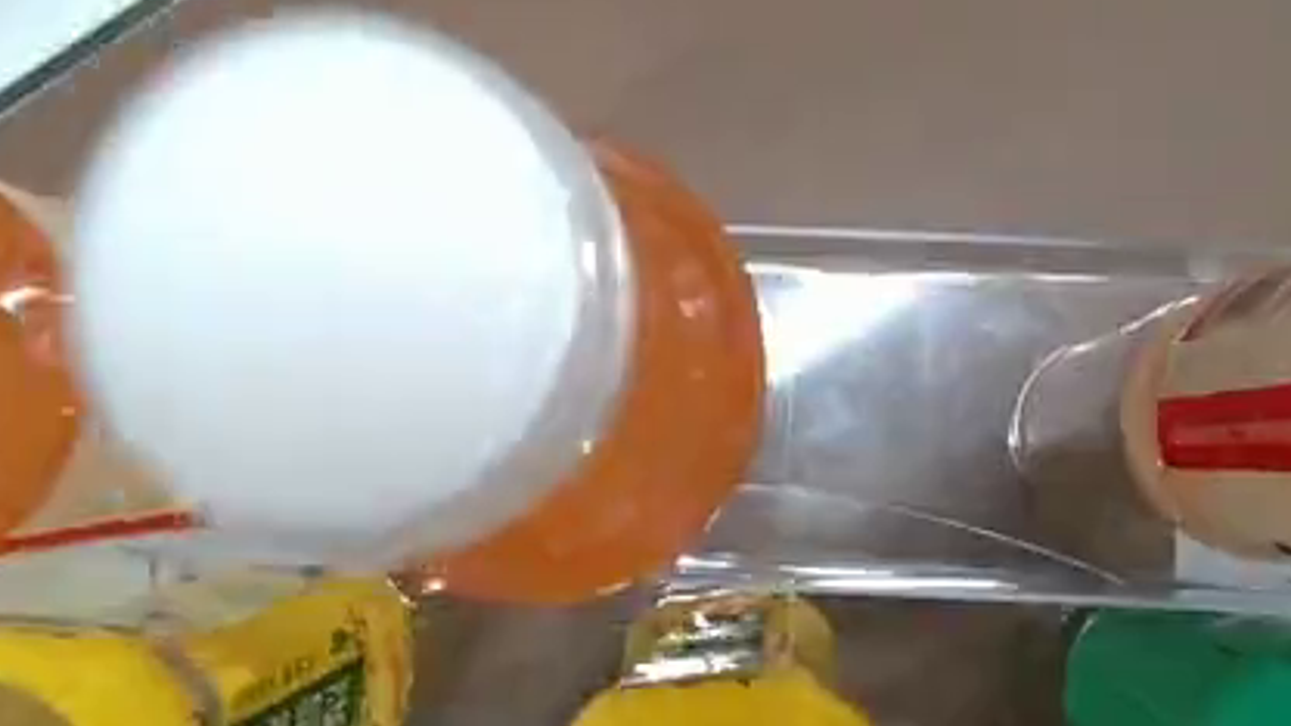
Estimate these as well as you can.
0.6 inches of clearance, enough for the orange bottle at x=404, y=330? No.
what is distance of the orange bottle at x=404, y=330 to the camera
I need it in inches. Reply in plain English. From where the picture was taken, the orange bottle at x=404, y=330 is about 3.2 inches away.
